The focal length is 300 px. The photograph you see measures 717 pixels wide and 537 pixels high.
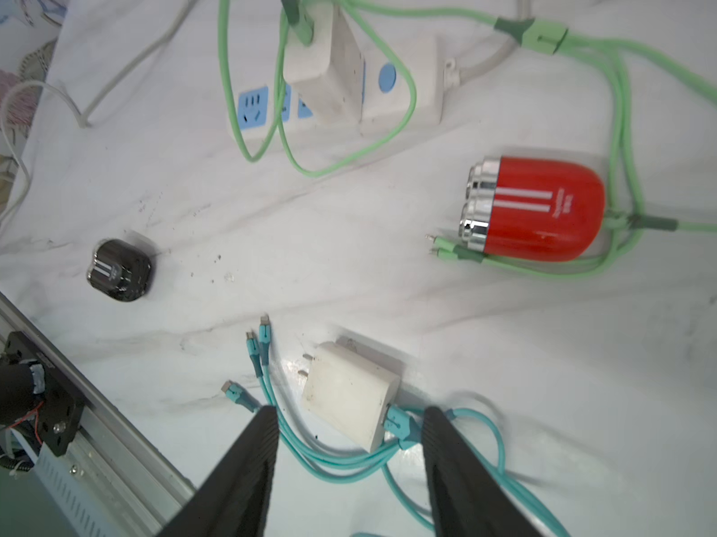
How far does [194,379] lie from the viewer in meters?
0.299

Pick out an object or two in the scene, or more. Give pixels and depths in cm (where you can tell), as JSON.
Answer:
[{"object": "black shaver", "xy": [120, 276], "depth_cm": 31.6}, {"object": "white adapter", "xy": [325, 61], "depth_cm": 16.8}, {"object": "red electric shaver", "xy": [536, 209], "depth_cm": 17.3}, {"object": "green cable", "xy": [619, 117]}, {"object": "loose white charger", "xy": [348, 394], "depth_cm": 20.9}]

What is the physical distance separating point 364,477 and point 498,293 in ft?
0.510

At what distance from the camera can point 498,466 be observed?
194 millimetres

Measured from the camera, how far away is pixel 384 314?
0.233 metres

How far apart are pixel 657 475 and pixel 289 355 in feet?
0.789

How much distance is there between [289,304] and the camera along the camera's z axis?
266 millimetres

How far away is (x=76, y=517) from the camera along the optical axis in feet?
1.132

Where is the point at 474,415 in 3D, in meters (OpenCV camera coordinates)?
(0.074, 0.088, 0.200)

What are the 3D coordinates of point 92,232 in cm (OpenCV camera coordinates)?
(-36.0, -4.5, 39.4)

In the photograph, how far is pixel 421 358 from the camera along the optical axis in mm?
220

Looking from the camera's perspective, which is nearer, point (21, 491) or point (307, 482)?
point (307, 482)

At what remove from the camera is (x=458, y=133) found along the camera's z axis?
223 mm

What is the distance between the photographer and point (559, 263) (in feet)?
0.634

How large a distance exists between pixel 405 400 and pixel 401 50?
23.8cm

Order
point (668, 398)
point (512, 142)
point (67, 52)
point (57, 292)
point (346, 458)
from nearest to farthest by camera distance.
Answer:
point (668, 398) < point (512, 142) < point (346, 458) < point (57, 292) < point (67, 52)

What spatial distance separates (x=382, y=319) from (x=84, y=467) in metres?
0.397

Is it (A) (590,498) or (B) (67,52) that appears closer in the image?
(A) (590,498)
